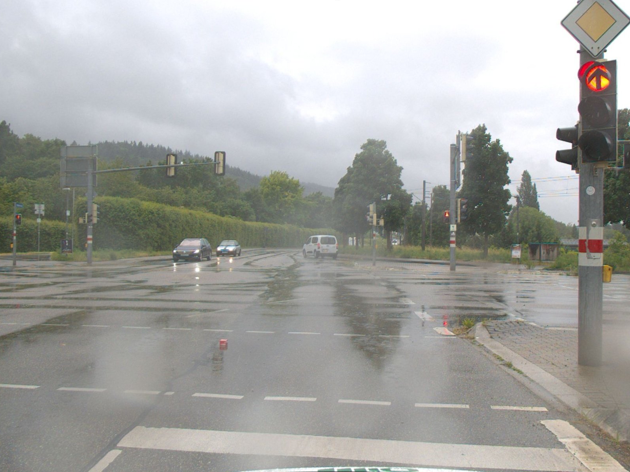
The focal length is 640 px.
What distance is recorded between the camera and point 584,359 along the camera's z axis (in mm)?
7469

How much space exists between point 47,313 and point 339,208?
51.9m

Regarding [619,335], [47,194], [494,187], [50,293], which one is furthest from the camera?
[47,194]

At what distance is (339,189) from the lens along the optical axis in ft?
211

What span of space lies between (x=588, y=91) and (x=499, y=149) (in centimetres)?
3812

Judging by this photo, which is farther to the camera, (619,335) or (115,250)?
(115,250)

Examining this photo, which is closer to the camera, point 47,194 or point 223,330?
point 223,330

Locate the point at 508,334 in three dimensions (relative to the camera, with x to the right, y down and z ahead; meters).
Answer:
(2.95, 1.43, 9.60)

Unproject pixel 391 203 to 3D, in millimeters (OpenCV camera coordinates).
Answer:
(6255, -2559, 51942)

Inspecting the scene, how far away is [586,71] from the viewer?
7403 millimetres

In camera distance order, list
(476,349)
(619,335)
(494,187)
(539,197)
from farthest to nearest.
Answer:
(494,187) → (619,335) → (476,349) → (539,197)

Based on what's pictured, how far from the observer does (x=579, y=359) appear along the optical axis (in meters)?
7.73

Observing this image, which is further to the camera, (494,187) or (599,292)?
(494,187)

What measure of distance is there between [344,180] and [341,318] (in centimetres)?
5315

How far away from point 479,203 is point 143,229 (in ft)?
86.5

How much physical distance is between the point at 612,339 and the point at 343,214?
179 ft

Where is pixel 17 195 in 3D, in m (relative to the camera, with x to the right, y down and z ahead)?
(-36.47, -4.70, 79.16)

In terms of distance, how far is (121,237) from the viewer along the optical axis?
49061 mm

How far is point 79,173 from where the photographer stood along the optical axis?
1537 inches

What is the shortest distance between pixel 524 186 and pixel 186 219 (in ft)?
180

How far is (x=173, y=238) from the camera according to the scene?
2216 inches

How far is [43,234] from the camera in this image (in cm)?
5526

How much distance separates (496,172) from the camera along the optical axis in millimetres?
44465
